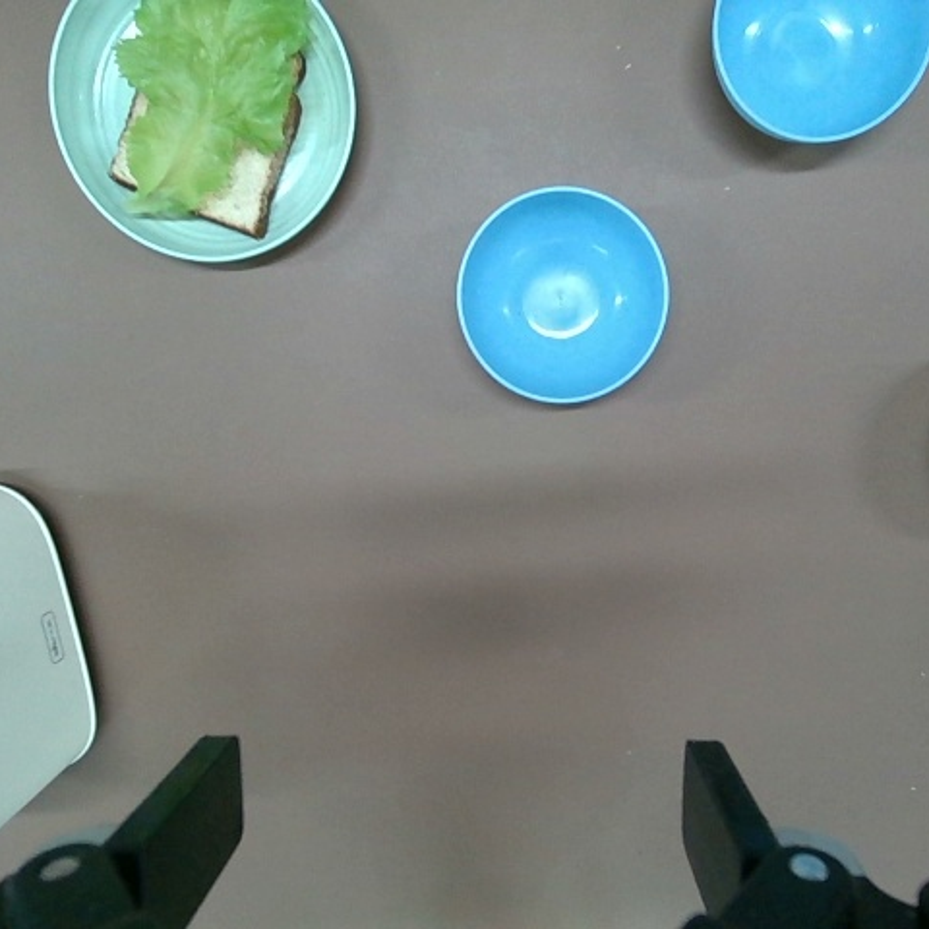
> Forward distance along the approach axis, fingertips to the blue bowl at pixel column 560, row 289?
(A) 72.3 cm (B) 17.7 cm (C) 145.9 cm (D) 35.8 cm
(D)
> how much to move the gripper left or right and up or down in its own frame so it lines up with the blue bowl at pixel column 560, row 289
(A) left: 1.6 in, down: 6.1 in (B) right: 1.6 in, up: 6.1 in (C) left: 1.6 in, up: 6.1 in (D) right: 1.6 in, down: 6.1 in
(B)
